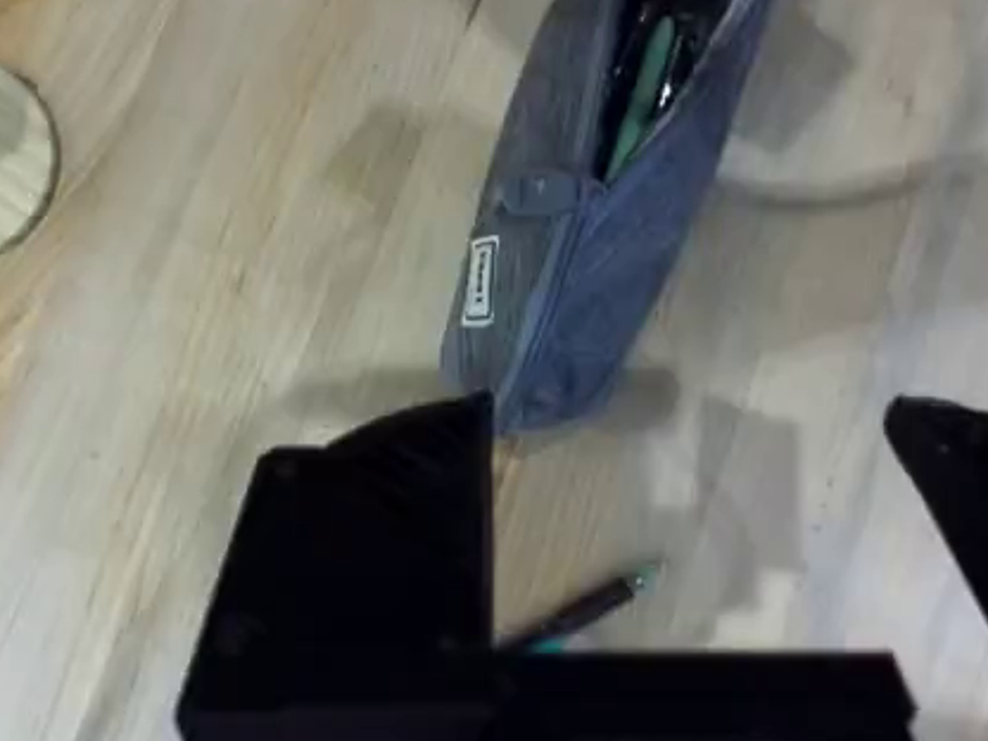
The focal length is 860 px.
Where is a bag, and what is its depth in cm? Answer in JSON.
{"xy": [580, 236], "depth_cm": 31.7}
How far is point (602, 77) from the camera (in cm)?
31.4
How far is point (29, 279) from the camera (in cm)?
40.3
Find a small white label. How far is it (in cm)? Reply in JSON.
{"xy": [485, 245], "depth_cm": 34.4}
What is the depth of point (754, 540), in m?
0.39
